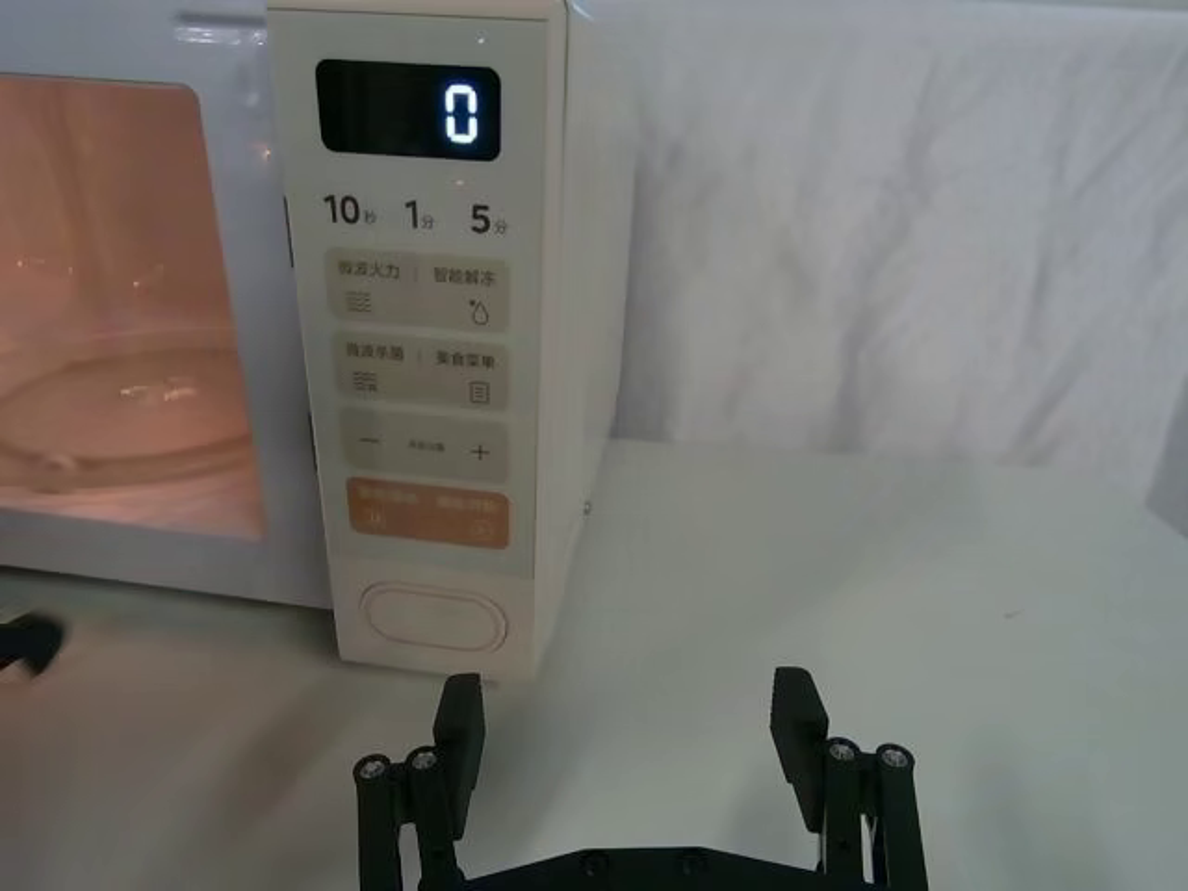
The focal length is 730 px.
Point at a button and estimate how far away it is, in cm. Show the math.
Position in the image: (429, 617)
Edges: (360, 606), (506, 628)
Apparent size = √((506 − 360)² + (628 − 606)²) = 148 px
Actual size ≈ 5.8 cm
Depth = focal length × actual size / apparent size = 730 × 5.8 / 148 = 28.6 cm
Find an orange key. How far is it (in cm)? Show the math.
Position in the image: (426, 511)
Edges: (349, 504), (509, 522)
Apparent size = √((509 − 349)² + (522 − 504)²) = 161 px
Actual size ≈ 5.8 cm
Depth = focal length × actual size / apparent size = 730 × 5.8 / 161 = 26.3 cm
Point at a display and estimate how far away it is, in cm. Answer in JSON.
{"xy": [411, 108], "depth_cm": 20.3}
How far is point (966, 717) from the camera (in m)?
0.306
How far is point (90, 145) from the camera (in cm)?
51.5
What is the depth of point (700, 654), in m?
0.332
